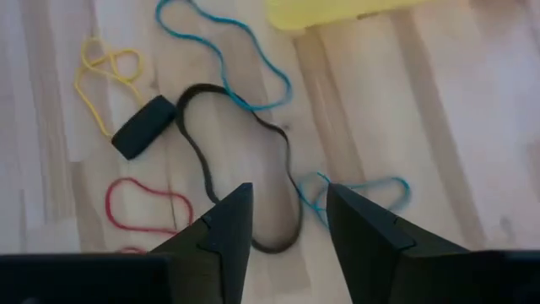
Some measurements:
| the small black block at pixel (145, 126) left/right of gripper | left |
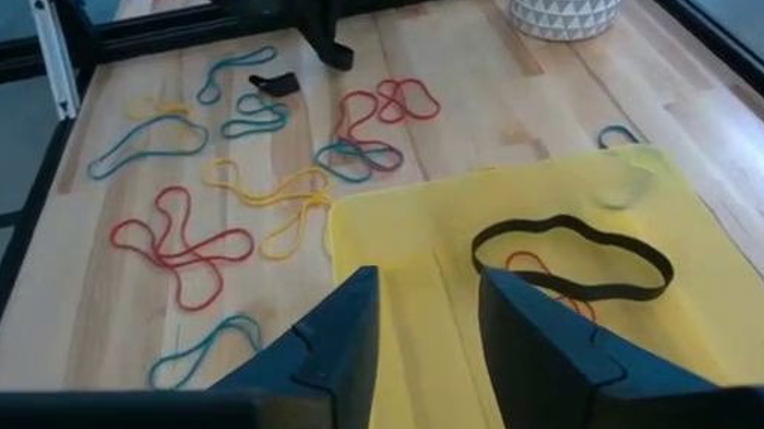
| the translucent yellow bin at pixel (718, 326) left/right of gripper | right |
